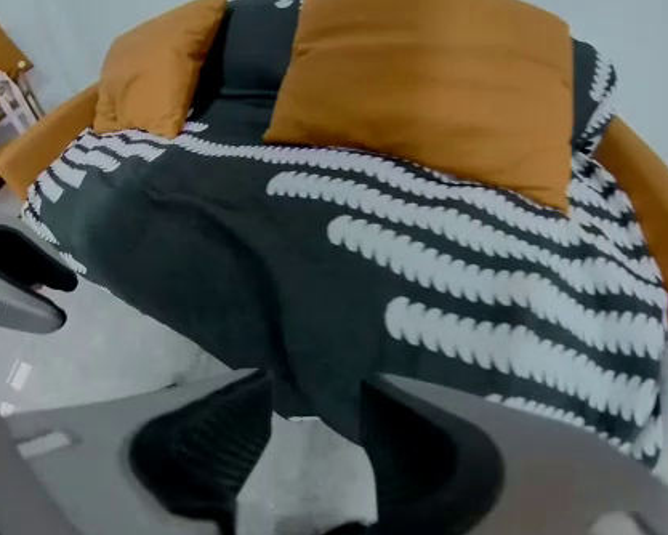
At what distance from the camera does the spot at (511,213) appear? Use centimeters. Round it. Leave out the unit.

29

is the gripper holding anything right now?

nothing, its jaws look open

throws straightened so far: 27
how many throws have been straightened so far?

27 throws have been straightened so far.

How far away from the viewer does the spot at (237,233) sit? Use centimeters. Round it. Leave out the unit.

28

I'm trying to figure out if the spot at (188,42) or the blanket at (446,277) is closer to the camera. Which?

blanket at (446,277)

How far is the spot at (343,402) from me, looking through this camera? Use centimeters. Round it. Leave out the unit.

21

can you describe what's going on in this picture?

a mustard-orange sofa is covered by a dark throw with white stripes, and a couple of matching cushions rest on top. the gripper's open jaws are at the bottom of the view, in front of the throw's lower edge. the floor below is pale and shiny.

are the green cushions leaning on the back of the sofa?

the cushions are mustard orange, not green

